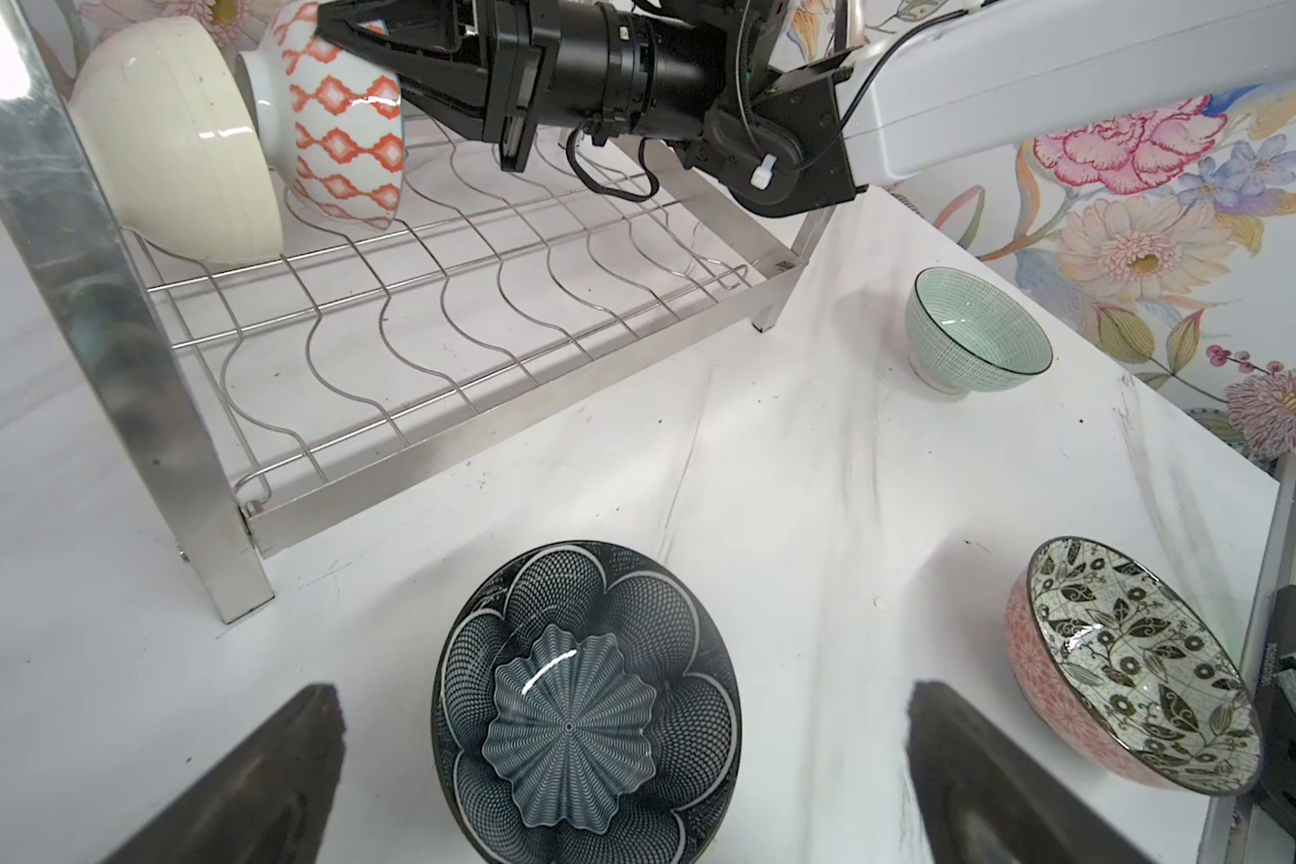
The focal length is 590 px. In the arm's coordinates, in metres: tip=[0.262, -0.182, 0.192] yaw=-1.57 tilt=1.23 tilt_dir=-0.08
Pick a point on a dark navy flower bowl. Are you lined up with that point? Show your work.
Dark navy flower bowl: at (583, 724)
Going straight down, the gripper lands at: (525, 855)
Gap right in the image ≈ 0.024 m
Gap up in the image ≈ 0.047 m
Image right, in the arm's axes = (cos(yaw), sin(yaw)) = (cos(-1.57), sin(-1.57)) = (0.001, -1.000)
Image up, in the arm's axes = (-sin(yaw), cos(yaw)) = (1.000, 0.001)
Move = gap right × image right + gap up × image up = 0.024 × (0.001, -1.000) + 0.047 × (1.000, 0.001) = (0.047, -0.024) m
Target = tip + move = (0.262, -0.182) + (0.047, -0.024) = (0.309, -0.206) m
Distance to move = √(0.047² + (-0.024)²) = 0.053 m
Lined up (within 0.02 m)? 0.053 ≥ 0.02, so no
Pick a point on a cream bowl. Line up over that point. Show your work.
Cream bowl: at (178, 139)
Going straight down, the gripper lands at: (525, 855)
Gap right in the image ≈ -0.188 m
Gap up in the image ≈ 0.229 m
Image right, in the arm's axes = (cos(yaw), sin(yaw)) = (cos(-1.57), sin(-1.57)) = (0.001, -1.000)
Image up, in the arm's axes = (-sin(yaw), cos(yaw)) = (1.000, 0.001)
Move = gap right × image right + gap up × image up = -0.188 × (0.001, -1.000) + 0.229 × (1.000, 0.001) = (0.229, 0.188) m
Target = tip + move = (0.262, -0.182) + (0.229, 0.188) = (0.491, 0.006) m
Distance to move = √(0.229² + 0.188²) = 0.296 m
Already lined up (within 0.02 m)? 0.296 ≥ 0.02, so no
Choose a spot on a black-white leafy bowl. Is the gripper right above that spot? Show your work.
Black-white leafy bowl: at (1139, 664)
Going straight down, the gripper lands at: (525, 855)
Gap right in the image ≈ 0.341 m
Gap up in the image ≈ 0.089 m
Image right, in the arm's axes = (cos(yaw), sin(yaw)) = (cos(-1.57), sin(-1.57)) = (0.001, -1.000)
Image up, in the arm's axes = (-sin(yaw), cos(yaw)) = (1.000, 0.001)
Move = gap right × image right + gap up × image up = 0.341 × (0.001, -1.000) + 0.089 × (1.000, 0.001) = (0.089, -0.341) m
Target = tip + move = (0.262, -0.182) + (0.089, -0.341) = (0.351, -0.523) m
Distance to move = √(0.089² + (-0.341)²) = 0.352 m
Lined up (within 0.02 m)? 0.352 ≥ 0.02, so no
